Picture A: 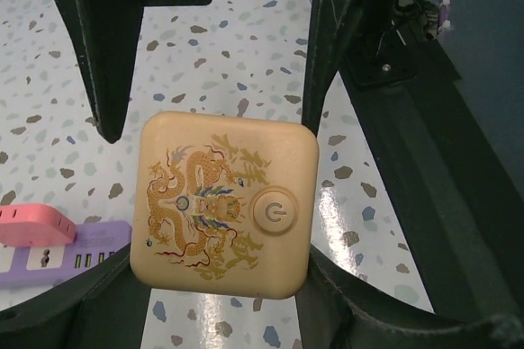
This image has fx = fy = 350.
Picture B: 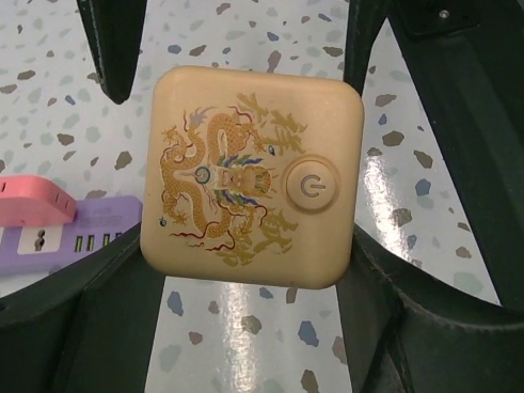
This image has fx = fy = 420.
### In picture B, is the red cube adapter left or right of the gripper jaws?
left

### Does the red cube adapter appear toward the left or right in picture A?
left

